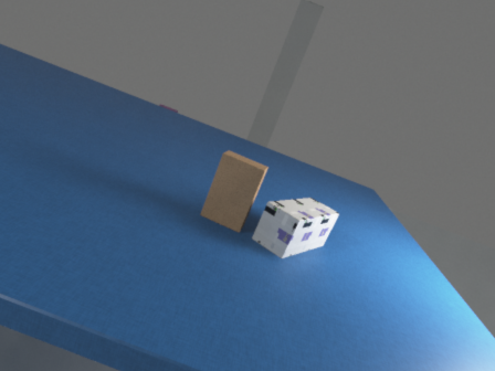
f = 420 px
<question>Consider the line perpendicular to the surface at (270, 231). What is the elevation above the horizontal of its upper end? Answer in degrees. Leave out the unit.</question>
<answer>0</answer>
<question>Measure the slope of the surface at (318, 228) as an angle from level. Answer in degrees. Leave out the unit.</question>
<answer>90</answer>
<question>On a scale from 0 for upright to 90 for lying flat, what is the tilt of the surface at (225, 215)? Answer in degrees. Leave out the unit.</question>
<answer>0</answer>
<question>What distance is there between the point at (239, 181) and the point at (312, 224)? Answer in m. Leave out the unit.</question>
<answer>0.12</answer>
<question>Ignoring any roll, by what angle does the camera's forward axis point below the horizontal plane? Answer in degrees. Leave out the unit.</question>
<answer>15</answer>
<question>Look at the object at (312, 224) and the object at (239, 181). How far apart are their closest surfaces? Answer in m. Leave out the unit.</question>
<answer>0.02</answer>
